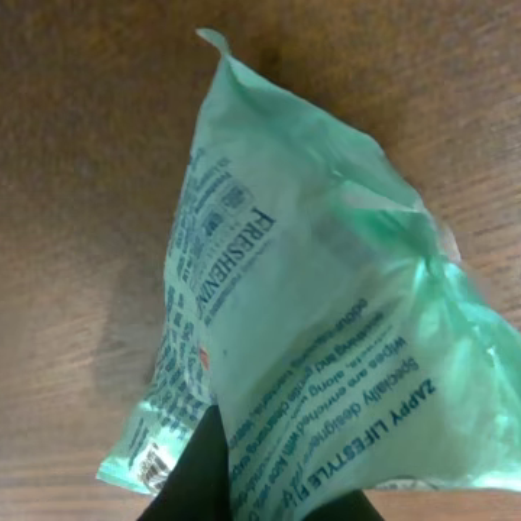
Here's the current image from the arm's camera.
fingertips to the packet @ 346,333 under 7.7 centimeters?
=> yes
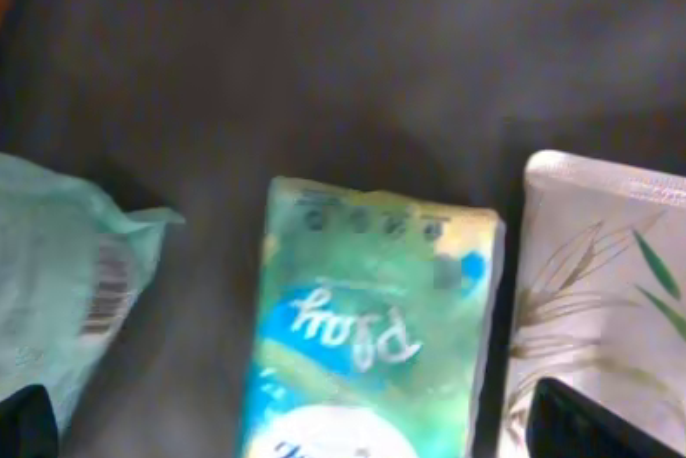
fingertips to the green tissue pack @ 373,354 under 6 centimeters?
=> yes
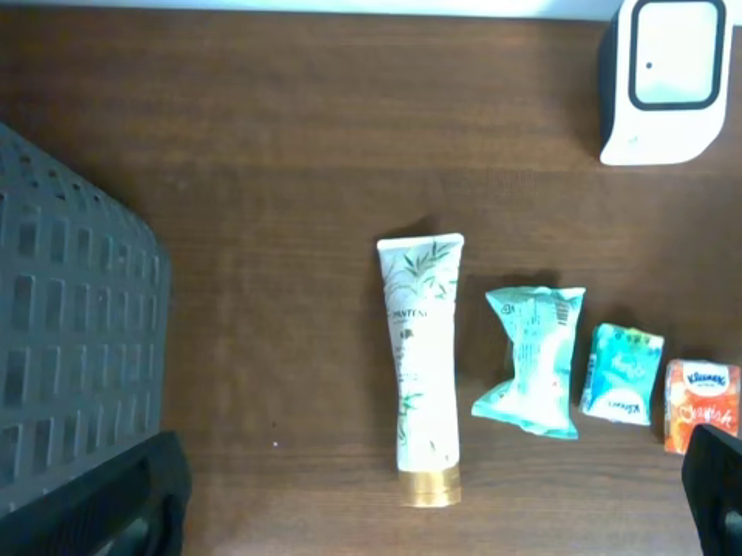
fingertips to the orange-and-white tissue pack @ 702,405 under 50 centimeters?
=> yes
